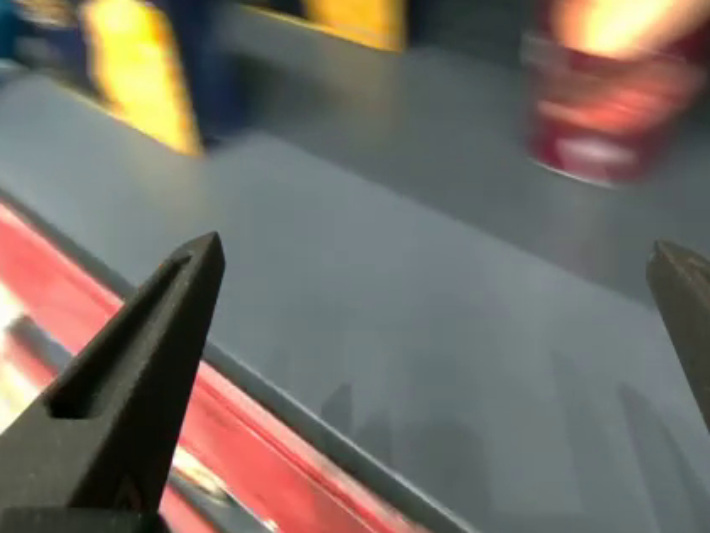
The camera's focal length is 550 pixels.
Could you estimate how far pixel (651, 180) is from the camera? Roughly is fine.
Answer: ~30cm
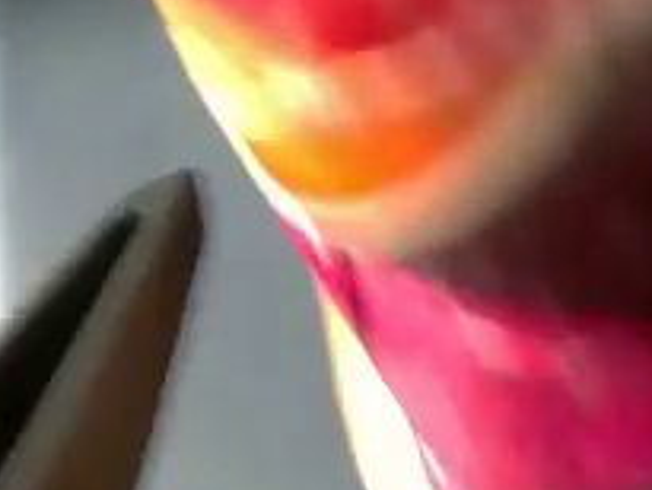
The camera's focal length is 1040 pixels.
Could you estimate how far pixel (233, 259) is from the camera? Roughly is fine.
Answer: ~23cm
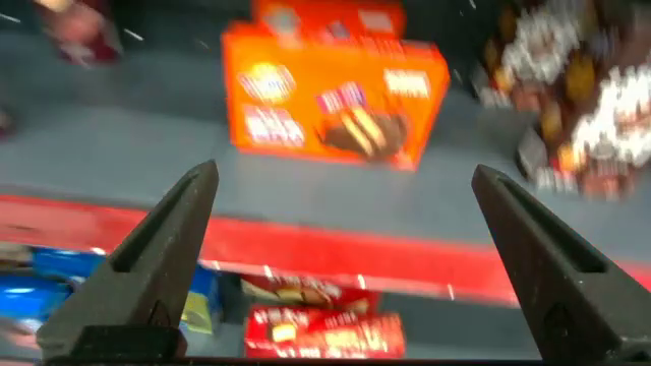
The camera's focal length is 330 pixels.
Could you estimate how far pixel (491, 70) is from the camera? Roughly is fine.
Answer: ~43cm
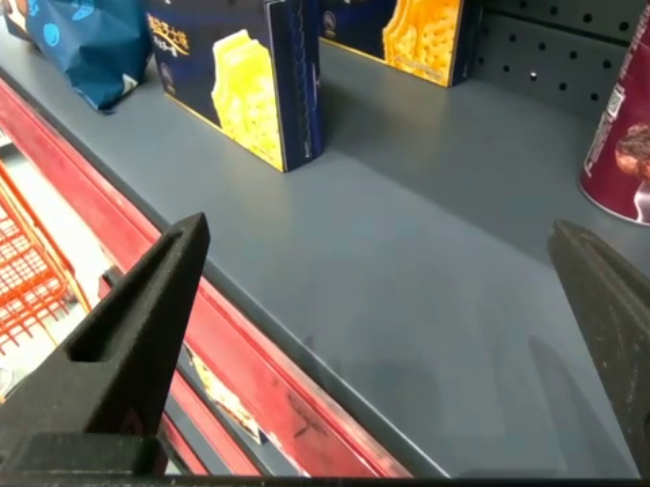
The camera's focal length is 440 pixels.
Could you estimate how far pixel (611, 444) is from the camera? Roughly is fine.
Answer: ~18cm
